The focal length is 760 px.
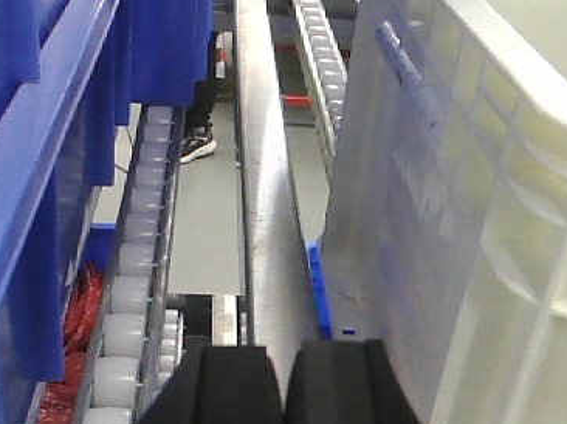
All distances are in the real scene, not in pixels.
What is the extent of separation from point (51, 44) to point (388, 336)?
200 mm

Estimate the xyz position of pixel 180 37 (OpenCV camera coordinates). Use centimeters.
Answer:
(-8.9, -15.1, 65.7)

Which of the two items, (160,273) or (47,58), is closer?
(47,58)

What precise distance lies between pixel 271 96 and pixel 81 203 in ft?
0.74

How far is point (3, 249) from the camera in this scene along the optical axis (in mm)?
199

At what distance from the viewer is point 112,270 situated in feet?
1.64

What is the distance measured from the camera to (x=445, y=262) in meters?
0.27

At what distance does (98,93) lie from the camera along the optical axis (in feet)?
1.78

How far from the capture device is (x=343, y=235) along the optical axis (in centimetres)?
46.7

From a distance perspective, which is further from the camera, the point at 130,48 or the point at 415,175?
the point at 130,48

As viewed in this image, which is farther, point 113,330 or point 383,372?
point 113,330

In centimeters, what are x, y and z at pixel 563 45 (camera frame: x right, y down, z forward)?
(16.6, -9.9, 45.3)

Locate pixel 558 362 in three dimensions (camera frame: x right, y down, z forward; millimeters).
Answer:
(79, 44, 221)

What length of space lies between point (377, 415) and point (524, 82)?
0.14 metres

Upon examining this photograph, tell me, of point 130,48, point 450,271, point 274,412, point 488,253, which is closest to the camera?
point 274,412

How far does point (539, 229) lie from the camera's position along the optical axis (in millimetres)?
211

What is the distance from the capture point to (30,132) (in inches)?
9.93

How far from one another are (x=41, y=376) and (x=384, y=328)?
0.568 feet

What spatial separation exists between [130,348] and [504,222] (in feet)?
0.88

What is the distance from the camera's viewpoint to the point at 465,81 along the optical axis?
252 mm

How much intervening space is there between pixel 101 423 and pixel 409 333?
170 mm

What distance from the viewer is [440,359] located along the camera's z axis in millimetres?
276

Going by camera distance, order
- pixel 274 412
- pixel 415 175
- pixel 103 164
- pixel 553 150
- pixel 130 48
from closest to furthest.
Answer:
pixel 274 412 → pixel 553 150 → pixel 415 175 → pixel 103 164 → pixel 130 48
